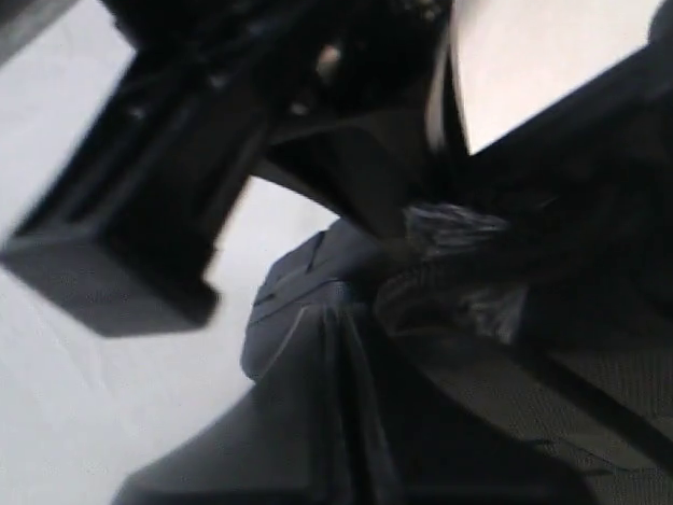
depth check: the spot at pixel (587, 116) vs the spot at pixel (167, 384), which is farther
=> The spot at pixel (167, 384)
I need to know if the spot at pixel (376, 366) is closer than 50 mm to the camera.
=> Nope
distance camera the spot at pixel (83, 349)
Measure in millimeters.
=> ~394 mm
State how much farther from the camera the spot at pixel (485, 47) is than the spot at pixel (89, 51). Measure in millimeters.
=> ~155 mm
